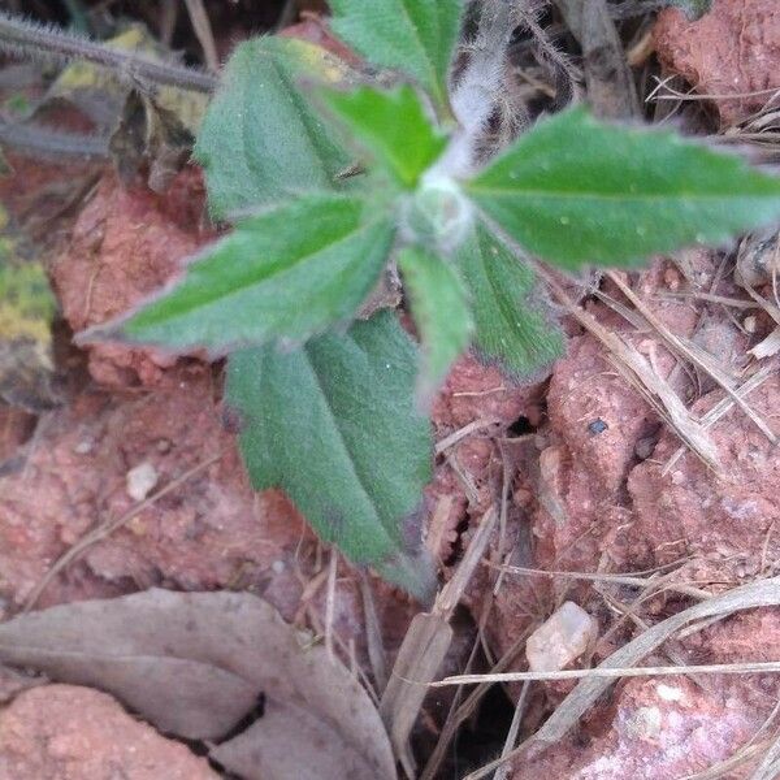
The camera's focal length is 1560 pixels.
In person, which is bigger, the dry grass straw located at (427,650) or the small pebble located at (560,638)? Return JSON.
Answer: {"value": "dry grass straw"}
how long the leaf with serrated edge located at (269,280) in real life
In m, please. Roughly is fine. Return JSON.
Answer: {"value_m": 0.04}
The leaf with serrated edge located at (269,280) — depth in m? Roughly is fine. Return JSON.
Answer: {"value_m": 0.19}
